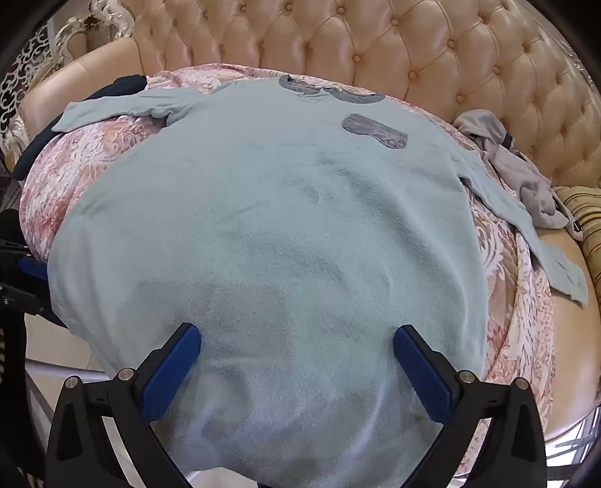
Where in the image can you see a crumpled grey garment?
(514, 166)

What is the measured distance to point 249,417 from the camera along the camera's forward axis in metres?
0.082

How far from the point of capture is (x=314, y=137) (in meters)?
0.185

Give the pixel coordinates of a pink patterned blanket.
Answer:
[75,162]

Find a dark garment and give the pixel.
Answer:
[45, 142]

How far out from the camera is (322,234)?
0.131 metres

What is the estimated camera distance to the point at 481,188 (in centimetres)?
18.9

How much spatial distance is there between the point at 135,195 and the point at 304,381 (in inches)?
6.82

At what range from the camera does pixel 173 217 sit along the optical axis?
0.441ft

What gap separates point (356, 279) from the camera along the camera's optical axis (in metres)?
0.118

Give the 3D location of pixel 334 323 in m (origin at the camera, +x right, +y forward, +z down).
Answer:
(0.017, 0.105, 0.031)

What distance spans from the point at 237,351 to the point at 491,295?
0.173 m

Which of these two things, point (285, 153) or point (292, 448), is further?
point (285, 153)

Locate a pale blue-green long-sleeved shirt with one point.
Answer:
[270, 210]

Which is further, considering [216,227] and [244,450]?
[216,227]

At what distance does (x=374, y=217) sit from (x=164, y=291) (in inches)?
5.22

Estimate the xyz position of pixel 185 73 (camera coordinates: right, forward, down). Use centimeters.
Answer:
(-26.0, 36.0, -42.6)

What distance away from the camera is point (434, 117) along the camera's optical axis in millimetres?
352

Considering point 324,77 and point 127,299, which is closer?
point 127,299

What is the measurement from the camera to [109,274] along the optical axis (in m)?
0.111

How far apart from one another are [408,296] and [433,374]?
5.5cm
